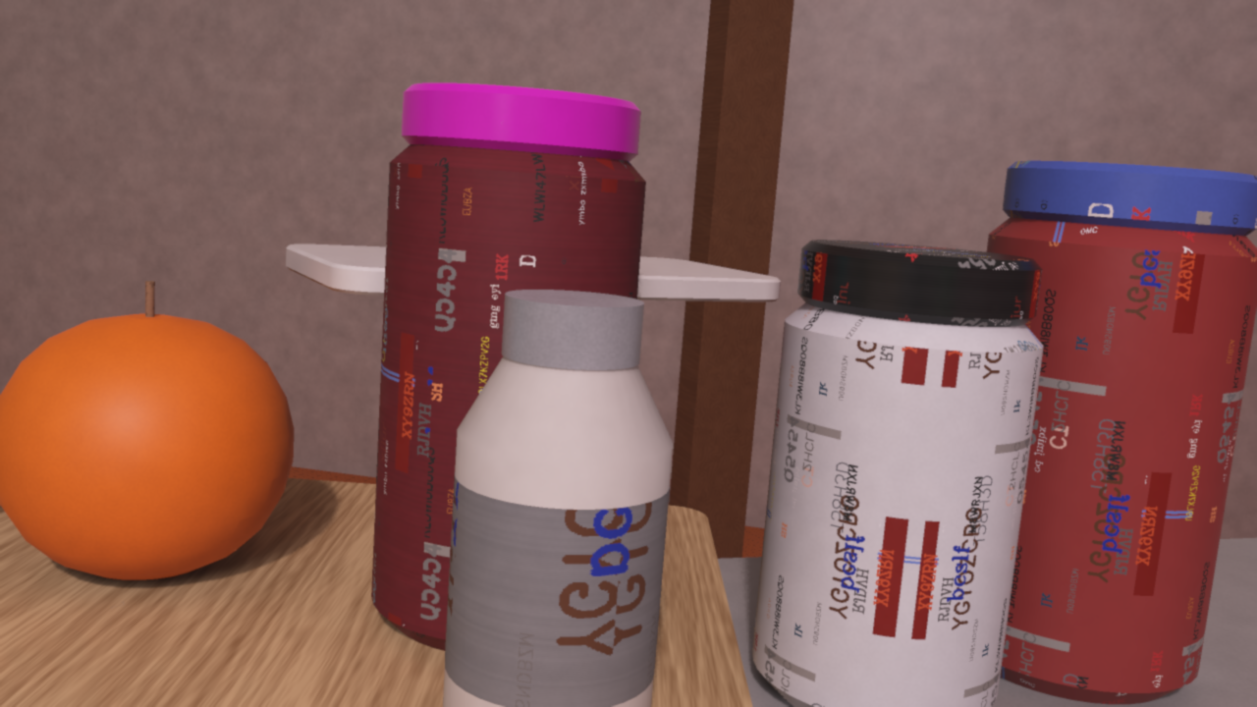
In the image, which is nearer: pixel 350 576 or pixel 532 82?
pixel 350 576

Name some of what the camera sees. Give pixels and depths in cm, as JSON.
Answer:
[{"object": "bottle", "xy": [559, 514], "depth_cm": 22.6}]

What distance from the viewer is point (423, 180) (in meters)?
0.27

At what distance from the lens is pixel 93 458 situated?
290 mm

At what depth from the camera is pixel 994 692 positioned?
0.894 ft

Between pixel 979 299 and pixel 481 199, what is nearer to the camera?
pixel 979 299

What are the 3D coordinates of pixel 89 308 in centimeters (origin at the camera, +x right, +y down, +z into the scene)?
(-149.8, -12.4, 314.1)

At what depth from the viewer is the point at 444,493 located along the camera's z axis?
281 mm

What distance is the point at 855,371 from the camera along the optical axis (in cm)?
25.2

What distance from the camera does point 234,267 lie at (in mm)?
3037

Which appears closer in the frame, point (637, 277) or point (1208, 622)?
point (637, 277)

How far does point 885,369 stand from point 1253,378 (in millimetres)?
2696

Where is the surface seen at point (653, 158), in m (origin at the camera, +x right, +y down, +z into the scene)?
(0.062, -0.479, 2.775)

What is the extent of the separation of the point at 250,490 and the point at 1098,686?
23.0 cm

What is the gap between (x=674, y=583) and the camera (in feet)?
1.17

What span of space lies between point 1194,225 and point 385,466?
0.687 ft

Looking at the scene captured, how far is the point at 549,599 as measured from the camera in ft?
0.75

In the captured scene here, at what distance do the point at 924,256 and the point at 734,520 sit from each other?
1.99 m
